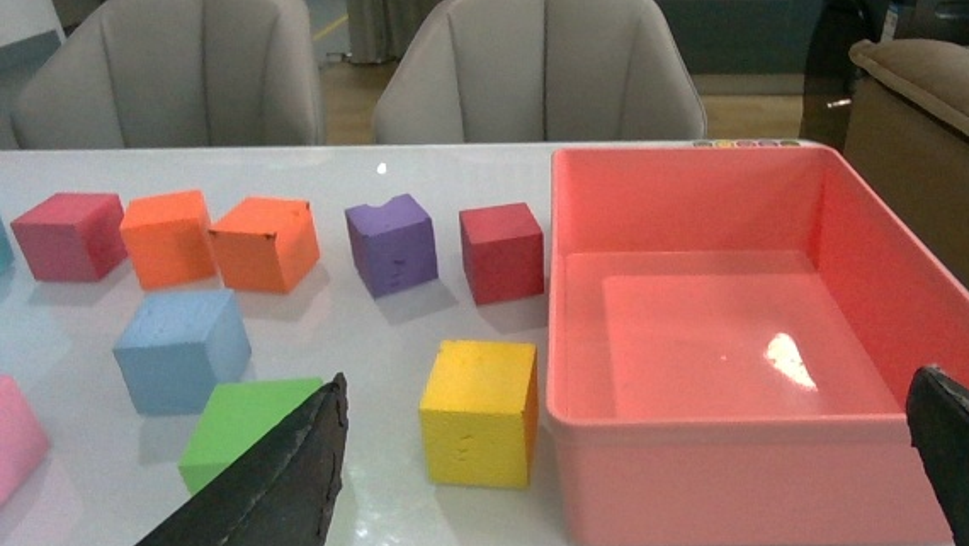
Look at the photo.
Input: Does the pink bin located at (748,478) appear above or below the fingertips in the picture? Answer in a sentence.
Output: In the picture, the pink bin located at (748,478) is below the fingertips.
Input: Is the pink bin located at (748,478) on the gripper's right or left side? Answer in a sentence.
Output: Relative to the end effector, the pink bin located at (748,478) falls on the right.
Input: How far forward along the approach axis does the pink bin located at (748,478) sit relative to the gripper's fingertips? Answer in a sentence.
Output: In the pointing direction, the distance still to close between the jaws and the pink bin located at (748,478) is 152 mm.
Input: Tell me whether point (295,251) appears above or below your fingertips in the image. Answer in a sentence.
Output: In the image, point (295,251) is above the fingertips.
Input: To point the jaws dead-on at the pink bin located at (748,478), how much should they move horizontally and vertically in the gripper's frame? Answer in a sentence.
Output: The alignment correction needed for the pink bin located at (748,478) in the end effector's frame is 91 mm to the right and 197 mm down.
